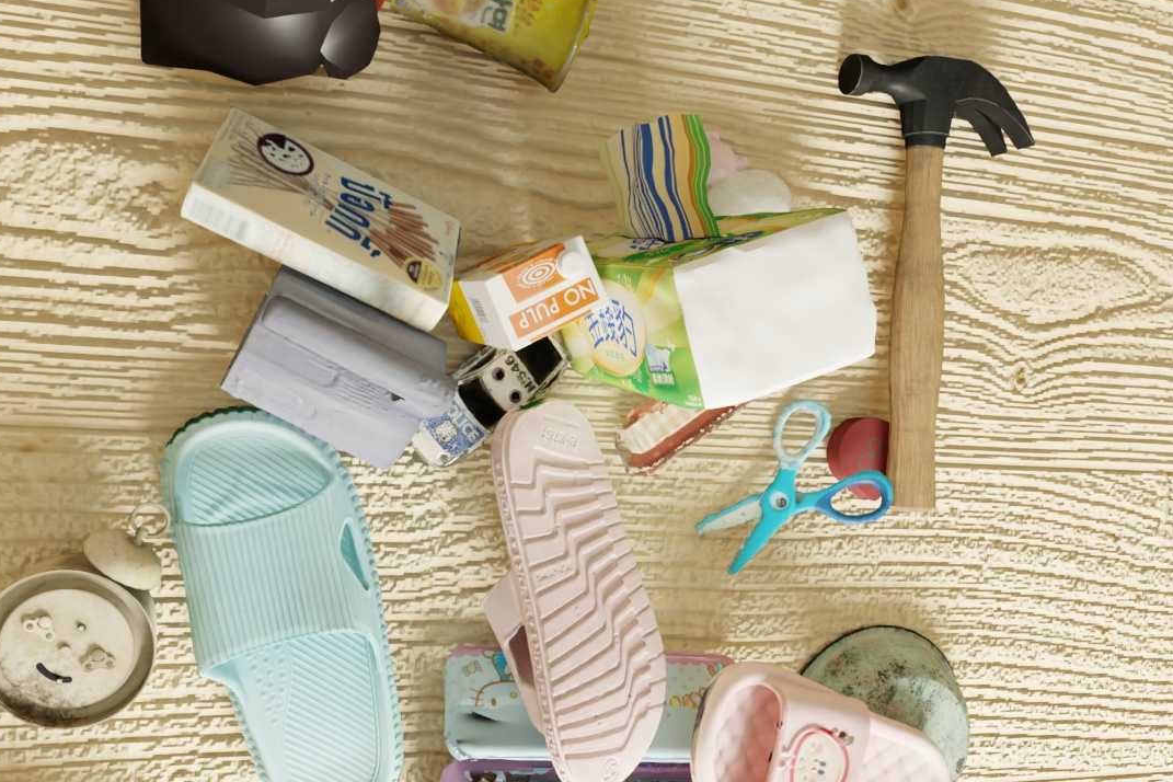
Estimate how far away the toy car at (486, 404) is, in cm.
62.0
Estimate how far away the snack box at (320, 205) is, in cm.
56.7
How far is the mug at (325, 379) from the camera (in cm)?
55.3
